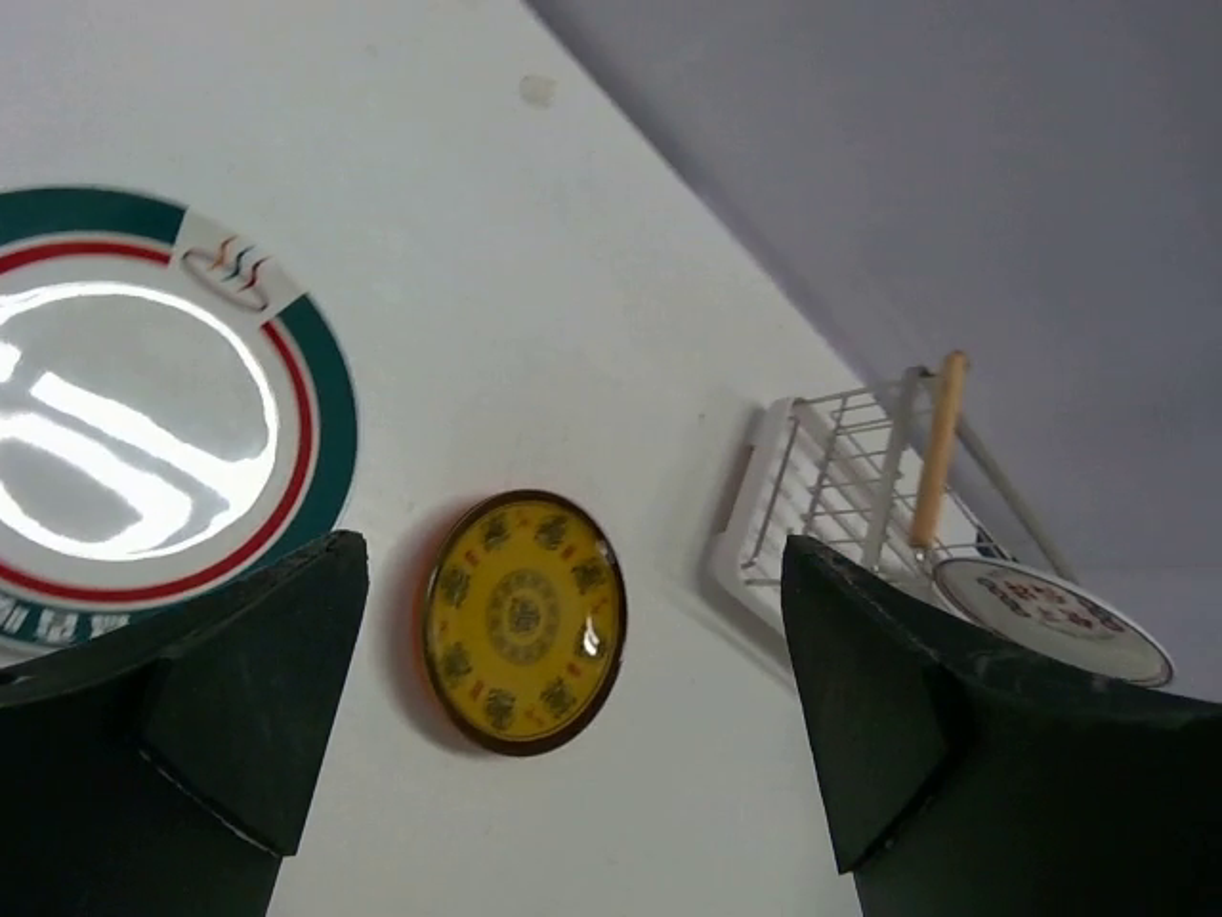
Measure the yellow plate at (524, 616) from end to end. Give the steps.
Physical size ≈ 14.8 cm
Edge pixels: (524, 491), (524, 753)
Size in pixels = 753 − 491 = 262 px
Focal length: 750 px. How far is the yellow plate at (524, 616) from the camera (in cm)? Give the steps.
Depth = focal length × physical size ÷ size in pixels = 750 × 14.8 ÷ 262 = 42.4 cm
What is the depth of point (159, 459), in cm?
34.1
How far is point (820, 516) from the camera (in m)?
0.644
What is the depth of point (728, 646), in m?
0.580
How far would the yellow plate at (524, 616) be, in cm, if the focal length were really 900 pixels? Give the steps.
Depth = focal length × physical size ÷ size in pixels = 900 × 14.8 ÷ 262 = 50.8 cm
